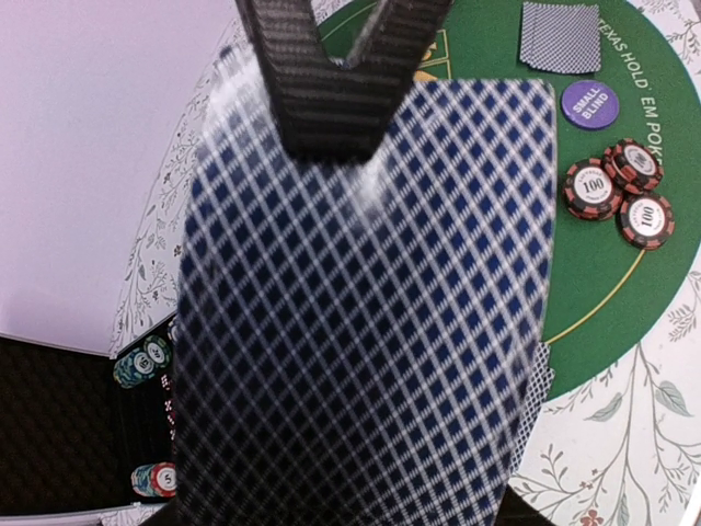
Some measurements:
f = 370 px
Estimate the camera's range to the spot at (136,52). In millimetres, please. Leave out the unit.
463
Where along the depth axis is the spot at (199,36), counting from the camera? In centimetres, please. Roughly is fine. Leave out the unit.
55
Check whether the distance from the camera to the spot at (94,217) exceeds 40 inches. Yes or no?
no
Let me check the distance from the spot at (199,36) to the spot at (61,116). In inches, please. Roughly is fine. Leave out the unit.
11
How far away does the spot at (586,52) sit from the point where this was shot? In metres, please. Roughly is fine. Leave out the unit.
0.23
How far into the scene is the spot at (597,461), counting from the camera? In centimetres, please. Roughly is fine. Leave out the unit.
17
